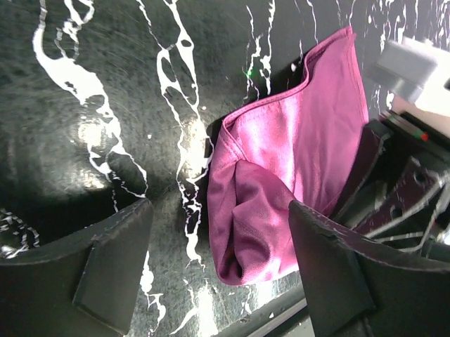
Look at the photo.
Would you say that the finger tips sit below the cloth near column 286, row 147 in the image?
Yes.
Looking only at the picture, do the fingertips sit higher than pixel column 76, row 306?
Yes.
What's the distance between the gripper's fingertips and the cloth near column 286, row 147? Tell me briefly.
It measures 8.9 centimetres.
